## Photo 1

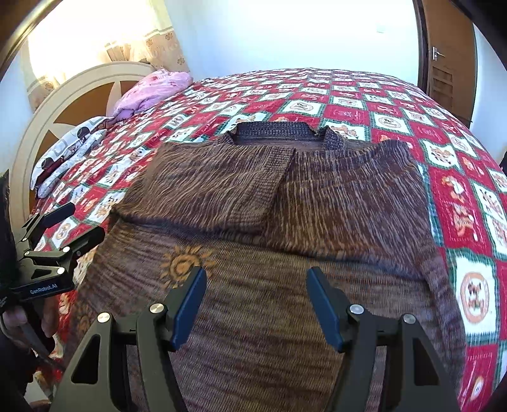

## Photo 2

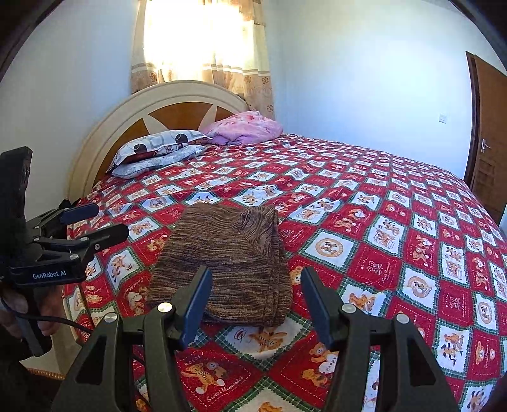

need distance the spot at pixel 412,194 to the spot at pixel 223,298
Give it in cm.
roughly 68.0 cm
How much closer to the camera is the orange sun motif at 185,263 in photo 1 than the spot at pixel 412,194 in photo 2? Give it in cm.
35.1 cm
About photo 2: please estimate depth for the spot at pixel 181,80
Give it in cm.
roughly 108.8 cm
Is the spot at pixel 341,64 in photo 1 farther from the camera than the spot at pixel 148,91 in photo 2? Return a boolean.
true
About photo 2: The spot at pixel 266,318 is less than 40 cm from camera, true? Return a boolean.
true
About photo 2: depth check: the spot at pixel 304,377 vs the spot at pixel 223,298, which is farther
the spot at pixel 223,298
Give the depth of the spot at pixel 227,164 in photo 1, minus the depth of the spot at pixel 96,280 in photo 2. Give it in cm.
-4.0 cm
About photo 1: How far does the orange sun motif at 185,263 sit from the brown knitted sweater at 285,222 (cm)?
roughly 9.7 cm
